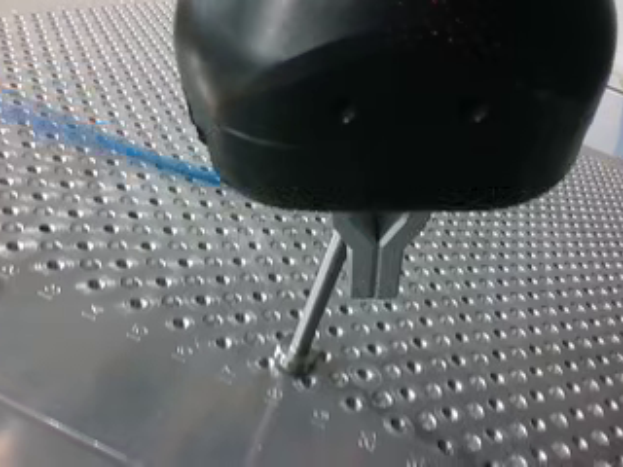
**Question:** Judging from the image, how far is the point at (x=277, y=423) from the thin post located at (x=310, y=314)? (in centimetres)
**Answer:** I'd say 4.4cm.

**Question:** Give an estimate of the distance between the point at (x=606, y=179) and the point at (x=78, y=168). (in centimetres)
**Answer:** Estimated: 56.8cm.

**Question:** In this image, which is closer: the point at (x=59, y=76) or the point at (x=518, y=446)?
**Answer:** It looks like the point at (x=518, y=446) is nearer.

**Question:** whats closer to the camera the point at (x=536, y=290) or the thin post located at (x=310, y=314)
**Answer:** The thin post located at (x=310, y=314) is closest.

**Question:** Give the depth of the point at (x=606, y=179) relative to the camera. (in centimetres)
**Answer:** Looks like 66.3cm.

